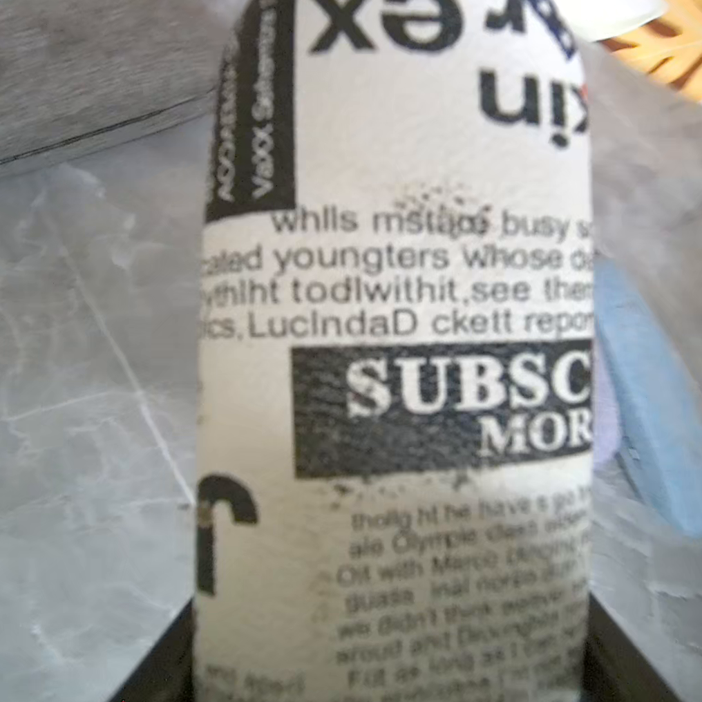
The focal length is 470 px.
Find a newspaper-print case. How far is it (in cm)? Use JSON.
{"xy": [391, 347], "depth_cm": 5.9}
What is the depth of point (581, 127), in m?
0.069
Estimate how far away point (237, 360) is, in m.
0.061
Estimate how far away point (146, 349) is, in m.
0.215
